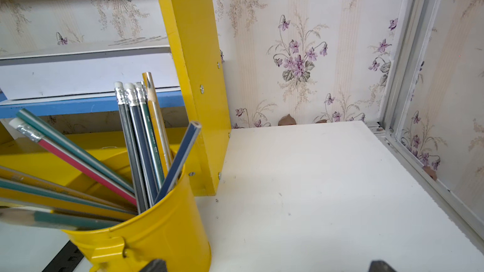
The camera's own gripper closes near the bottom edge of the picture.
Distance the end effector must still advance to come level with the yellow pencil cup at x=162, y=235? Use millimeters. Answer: The yellow pencil cup at x=162, y=235 is 50mm ahead.
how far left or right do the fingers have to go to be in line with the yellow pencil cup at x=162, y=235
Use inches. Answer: Looks like 2.9in to the left.
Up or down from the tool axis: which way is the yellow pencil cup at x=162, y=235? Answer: Go down.
